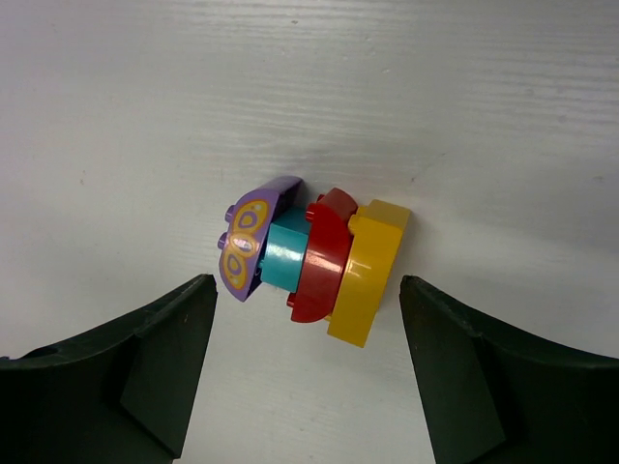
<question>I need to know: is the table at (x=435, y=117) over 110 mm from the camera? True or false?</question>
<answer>true</answer>
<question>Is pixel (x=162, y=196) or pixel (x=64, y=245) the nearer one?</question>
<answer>pixel (x=162, y=196)</answer>
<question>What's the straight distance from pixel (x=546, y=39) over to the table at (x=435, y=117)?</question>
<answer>49 mm</answer>
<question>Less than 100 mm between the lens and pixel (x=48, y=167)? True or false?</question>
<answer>false</answer>
